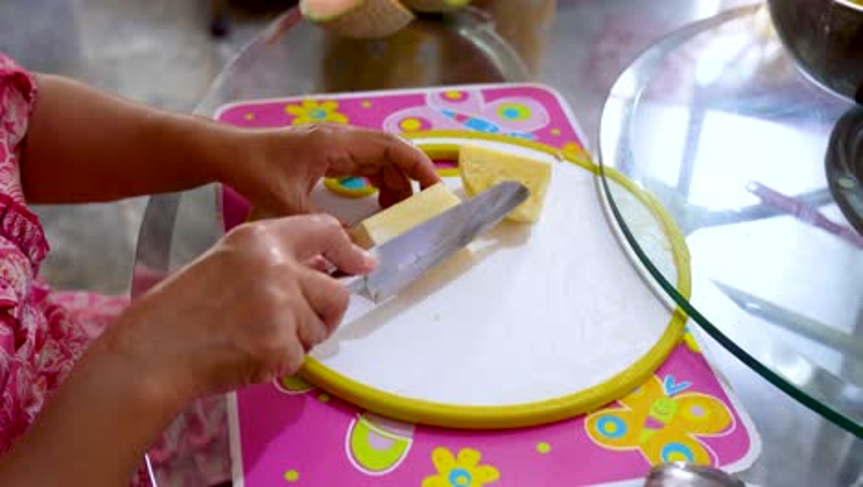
### How far back from the yellow round tray at (520, 408) is the point at (231, 205) along the optical axis?
(A) 0.321 metres
(B) 0.061 metres
(C) 0.184 metres
(D) 0.106 metres
C

### I'm wondering how far the yellow round tray at (520, 408) is from the pale yellow block at (404, 216).
(A) 0.173 metres
(B) 0.073 metres
(C) 0.267 metres
(D) 0.112 metres
A

### The knife at (434, 240) — depth?
(A) 0.996 metres
(B) 0.481 metres
(C) 2.064 metres
(D) 4.275 metres
A

### Guess how far the pale yellow block at (404, 216) is from the lens.
(A) 5.809 metres
(B) 3.229 metres
(C) 1.794 metres
(D) 0.997 metres
D

### Depth to the point at (225, 142), please.
(A) 0.509 metres
(B) 1.084 metres
B

### Distance, the knife at (434, 240) to the point at (817, 122)?
(A) 1.097 metres
(B) 0.613 metres
(C) 0.343 metres
C

### The point at (559, 408) vs the point at (817, 122): is the first one nearer the camera?
(A) Yes
(B) No
A

